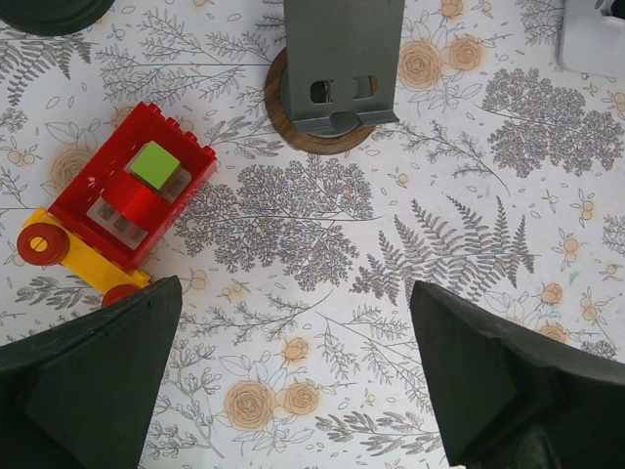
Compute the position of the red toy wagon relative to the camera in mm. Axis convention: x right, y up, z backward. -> (-120, 34, -294)
